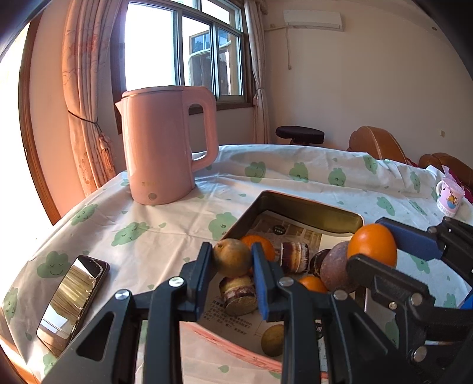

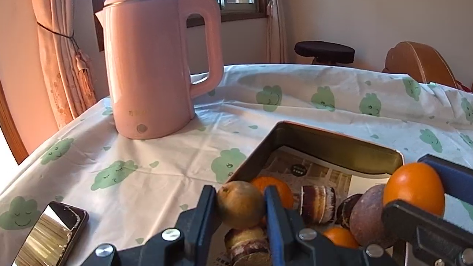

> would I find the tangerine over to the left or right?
Right.
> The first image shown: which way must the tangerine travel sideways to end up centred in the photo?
Left.
